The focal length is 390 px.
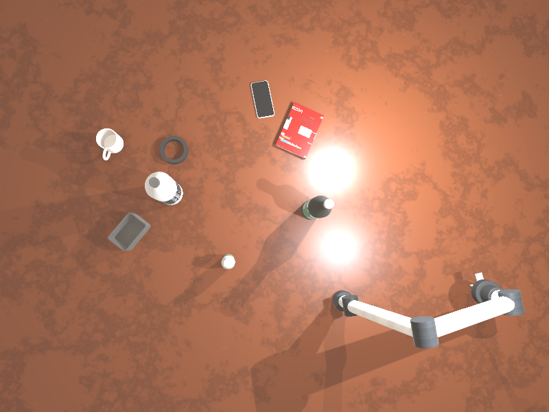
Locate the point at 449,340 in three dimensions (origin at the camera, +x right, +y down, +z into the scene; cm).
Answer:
(68.6, 52.7, 153.3)

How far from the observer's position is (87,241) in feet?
4.669

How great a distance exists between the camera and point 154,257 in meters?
1.443

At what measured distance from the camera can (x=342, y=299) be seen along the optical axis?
1375 millimetres

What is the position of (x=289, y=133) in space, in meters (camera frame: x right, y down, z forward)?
(0.057, -0.280, 1.509)

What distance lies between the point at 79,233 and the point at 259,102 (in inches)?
32.61

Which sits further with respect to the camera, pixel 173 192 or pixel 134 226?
pixel 134 226

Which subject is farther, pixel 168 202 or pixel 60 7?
pixel 60 7

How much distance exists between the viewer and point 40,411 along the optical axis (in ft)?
4.476

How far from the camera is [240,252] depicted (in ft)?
4.843

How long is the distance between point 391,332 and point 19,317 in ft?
4.475

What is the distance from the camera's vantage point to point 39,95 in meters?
1.445

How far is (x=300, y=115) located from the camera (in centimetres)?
151.9

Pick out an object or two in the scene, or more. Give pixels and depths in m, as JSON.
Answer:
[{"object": "bin", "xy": [129, 231], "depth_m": 1.438}, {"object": "bottle", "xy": [163, 188], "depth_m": 1.201}]

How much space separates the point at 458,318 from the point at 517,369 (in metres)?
0.831

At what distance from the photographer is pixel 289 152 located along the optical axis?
152.4 centimetres

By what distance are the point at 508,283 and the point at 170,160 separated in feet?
4.668

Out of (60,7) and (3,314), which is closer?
(3,314)
